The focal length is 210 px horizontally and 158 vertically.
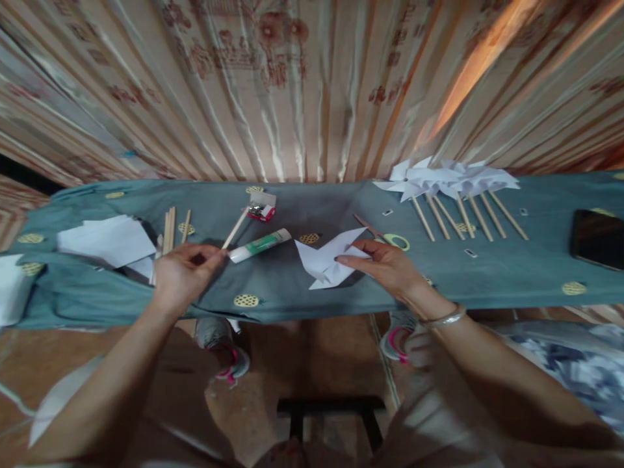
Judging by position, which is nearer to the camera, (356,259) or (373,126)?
(356,259)

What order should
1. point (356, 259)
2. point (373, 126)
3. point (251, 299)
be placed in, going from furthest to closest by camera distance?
point (373, 126) → point (251, 299) → point (356, 259)

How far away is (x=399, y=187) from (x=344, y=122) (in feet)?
0.910

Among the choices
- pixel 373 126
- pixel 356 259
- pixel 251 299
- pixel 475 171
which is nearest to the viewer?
pixel 356 259

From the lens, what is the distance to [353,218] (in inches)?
16.87

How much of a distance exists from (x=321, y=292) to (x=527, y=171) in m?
0.981

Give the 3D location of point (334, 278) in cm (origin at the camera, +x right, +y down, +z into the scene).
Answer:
(3.2, 8.3, 29.0)

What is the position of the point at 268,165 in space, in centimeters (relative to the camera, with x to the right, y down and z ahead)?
(-12.8, -26.7, 62.2)

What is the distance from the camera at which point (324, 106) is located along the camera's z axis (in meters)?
0.492

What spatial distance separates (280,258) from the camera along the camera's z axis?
38.0 cm

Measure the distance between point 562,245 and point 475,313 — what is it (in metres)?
0.581

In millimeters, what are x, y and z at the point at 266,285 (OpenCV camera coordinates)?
(-77, 117, 345)

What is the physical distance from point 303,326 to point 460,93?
957 millimetres

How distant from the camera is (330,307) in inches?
13.51

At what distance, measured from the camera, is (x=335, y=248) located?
28.3 cm

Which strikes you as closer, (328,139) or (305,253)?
(305,253)

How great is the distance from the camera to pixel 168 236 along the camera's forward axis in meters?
0.395

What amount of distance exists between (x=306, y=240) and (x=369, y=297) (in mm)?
171

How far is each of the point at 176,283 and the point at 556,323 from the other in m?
0.722

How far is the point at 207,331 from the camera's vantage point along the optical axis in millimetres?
639

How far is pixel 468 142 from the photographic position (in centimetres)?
67.2

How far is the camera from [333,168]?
67.4cm
